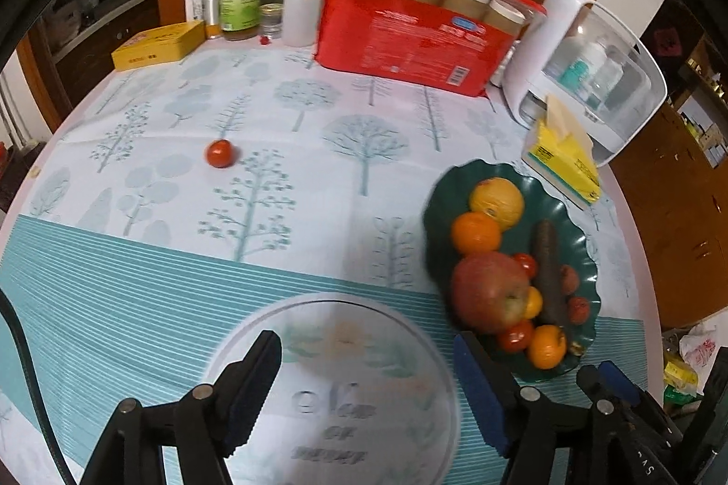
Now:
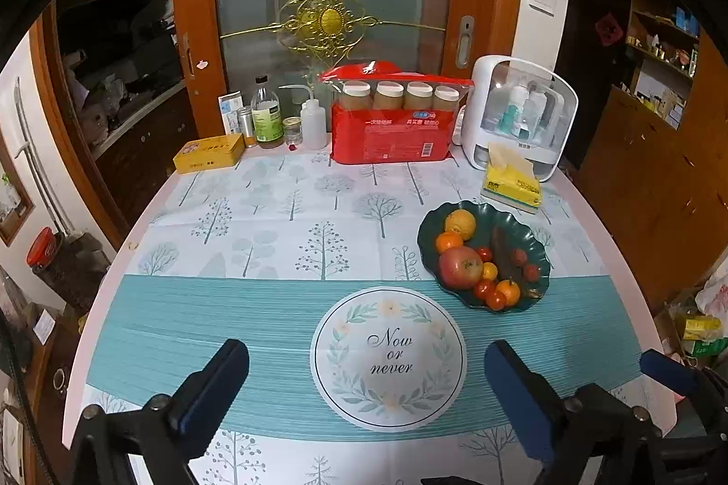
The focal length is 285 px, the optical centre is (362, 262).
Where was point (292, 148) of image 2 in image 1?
[264, 42]
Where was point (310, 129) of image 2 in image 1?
[294, 18]
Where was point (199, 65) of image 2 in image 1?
out of view
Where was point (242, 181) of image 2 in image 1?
[179, 79]
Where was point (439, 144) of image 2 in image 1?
[477, 74]
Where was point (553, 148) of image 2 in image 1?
[619, 133]
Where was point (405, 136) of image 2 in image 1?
[432, 48]
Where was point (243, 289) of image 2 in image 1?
[118, 260]
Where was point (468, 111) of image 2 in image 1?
[523, 48]
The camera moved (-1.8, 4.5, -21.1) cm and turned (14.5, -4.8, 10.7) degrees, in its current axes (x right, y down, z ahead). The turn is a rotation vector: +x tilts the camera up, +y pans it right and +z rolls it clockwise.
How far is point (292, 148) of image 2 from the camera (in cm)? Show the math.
In image 1: (264, 42)
Lens distortion: too large to triangulate
Depth ≈ 68.5 cm
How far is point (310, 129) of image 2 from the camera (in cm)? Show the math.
In image 1: (294, 18)
Lens distortion: too large to triangulate
Depth ≈ 64.3 cm
